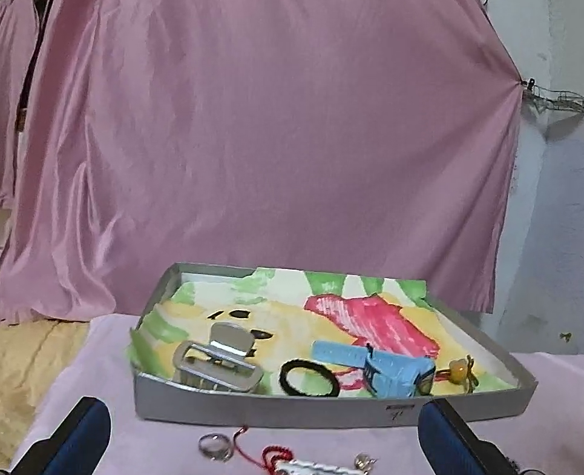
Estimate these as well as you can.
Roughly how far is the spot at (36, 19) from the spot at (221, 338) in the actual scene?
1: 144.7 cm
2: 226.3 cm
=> 1
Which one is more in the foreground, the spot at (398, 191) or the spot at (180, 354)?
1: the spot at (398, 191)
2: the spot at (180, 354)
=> 2
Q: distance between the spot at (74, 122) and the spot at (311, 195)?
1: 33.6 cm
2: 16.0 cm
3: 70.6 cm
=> 3
